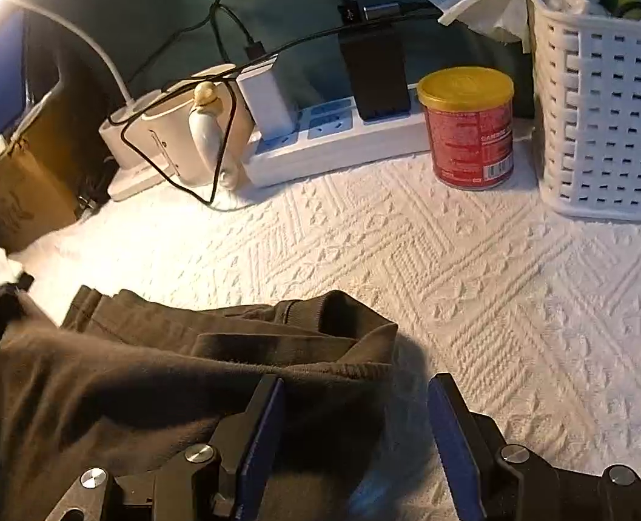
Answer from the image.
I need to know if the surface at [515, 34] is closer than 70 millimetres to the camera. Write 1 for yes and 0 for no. 0
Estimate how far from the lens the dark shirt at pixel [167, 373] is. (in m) approximately 0.145 metres
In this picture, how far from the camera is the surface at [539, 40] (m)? approximately 0.137 metres
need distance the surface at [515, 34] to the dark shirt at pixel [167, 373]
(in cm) approximately 24.6 centimetres
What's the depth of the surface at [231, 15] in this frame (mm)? approximately 239 millimetres
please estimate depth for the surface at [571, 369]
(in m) approximately 0.122 metres
